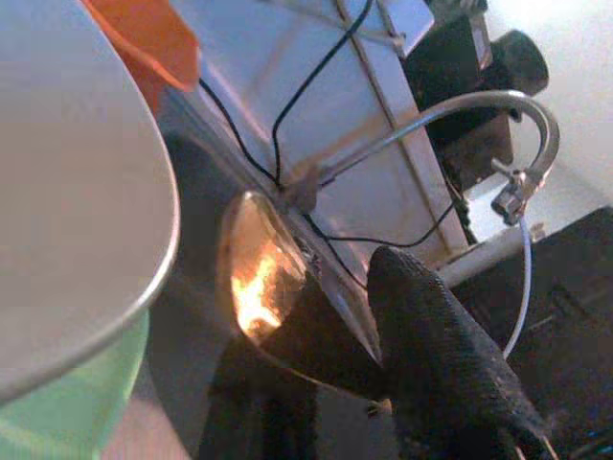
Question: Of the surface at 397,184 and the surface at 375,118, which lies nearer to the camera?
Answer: the surface at 375,118

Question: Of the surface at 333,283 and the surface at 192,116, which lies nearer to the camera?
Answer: the surface at 192,116

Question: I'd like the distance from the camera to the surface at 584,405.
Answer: 49.1 cm

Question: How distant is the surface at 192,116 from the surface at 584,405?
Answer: 59.2 cm

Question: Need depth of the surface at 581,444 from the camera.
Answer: 47.8 cm

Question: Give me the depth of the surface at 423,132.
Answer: 55.3 cm

